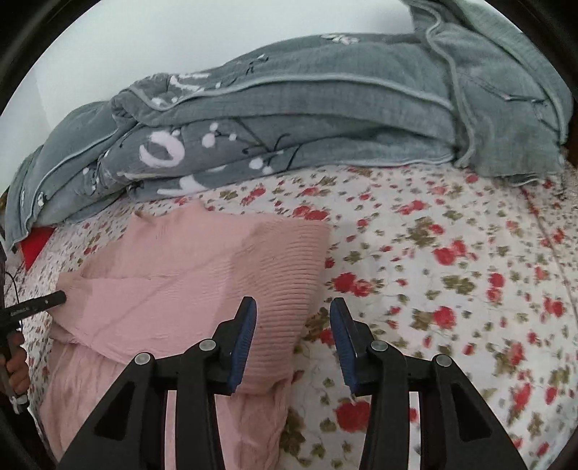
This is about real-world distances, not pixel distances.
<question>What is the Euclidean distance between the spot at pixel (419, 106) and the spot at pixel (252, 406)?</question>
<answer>0.35 metres</answer>
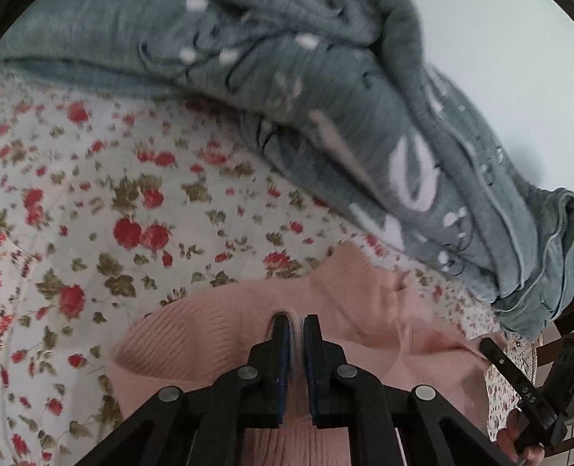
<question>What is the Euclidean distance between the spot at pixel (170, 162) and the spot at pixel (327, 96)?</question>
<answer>0.14 metres</answer>
